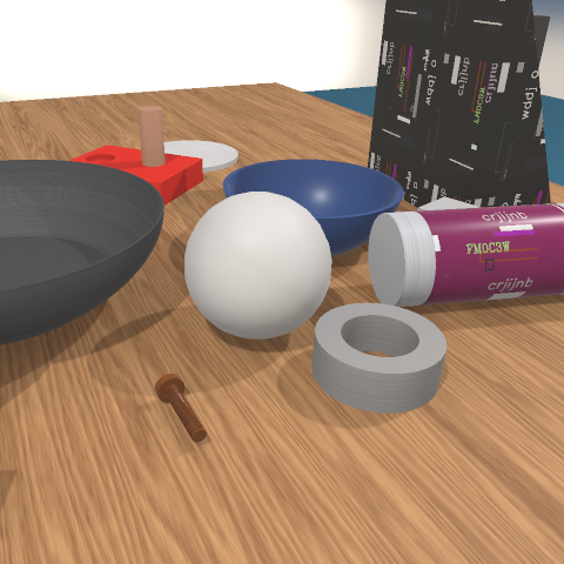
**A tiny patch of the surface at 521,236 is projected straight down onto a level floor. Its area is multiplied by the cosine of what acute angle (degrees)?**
46

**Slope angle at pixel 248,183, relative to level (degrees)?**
68

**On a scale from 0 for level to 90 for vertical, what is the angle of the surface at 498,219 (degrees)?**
18

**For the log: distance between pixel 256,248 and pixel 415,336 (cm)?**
7.7

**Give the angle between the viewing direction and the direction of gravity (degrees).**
62

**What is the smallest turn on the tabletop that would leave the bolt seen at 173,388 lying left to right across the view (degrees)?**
60

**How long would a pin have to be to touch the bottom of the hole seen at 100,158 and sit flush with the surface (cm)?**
0.4

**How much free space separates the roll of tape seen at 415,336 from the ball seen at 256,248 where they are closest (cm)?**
0.4

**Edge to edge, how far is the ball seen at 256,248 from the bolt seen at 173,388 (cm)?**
3.1

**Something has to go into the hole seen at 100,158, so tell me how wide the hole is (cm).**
2.3

